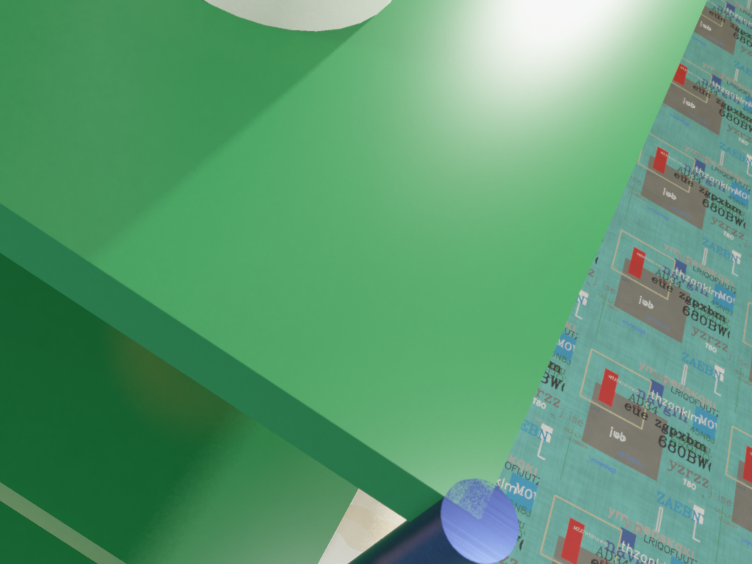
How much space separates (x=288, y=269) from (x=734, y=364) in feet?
5.94

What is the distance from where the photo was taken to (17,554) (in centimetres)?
39.5

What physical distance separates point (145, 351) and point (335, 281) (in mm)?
146

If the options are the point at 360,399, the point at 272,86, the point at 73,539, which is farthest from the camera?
the point at 73,539

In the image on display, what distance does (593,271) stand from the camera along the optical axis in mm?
1827

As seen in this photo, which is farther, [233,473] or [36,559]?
[36,559]

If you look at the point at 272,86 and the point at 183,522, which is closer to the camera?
the point at 272,86

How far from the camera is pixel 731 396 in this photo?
1800 millimetres

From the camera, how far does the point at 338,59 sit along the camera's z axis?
0.693 feet

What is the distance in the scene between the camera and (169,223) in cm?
17.5

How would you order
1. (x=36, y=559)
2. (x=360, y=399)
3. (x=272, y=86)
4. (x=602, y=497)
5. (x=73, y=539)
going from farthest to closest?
(x=602, y=497), (x=36, y=559), (x=73, y=539), (x=272, y=86), (x=360, y=399)

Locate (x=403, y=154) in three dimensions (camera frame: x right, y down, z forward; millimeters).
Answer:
(6, -27, 204)

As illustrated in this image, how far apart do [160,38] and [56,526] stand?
15.6cm

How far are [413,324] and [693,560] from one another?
1.56 m

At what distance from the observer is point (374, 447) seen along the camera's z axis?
16.8 centimetres

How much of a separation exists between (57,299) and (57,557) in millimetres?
146

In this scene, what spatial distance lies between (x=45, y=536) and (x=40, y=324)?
0.14m

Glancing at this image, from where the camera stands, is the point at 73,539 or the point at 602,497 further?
the point at 602,497

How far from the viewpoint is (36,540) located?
40.0cm

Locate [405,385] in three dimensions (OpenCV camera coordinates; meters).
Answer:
(0.005, 0.019, 0.176)

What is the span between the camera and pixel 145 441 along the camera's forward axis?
11.64 inches

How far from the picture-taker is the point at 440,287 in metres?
0.19

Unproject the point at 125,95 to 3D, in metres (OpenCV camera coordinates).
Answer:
(-0.048, -0.036, 0.185)
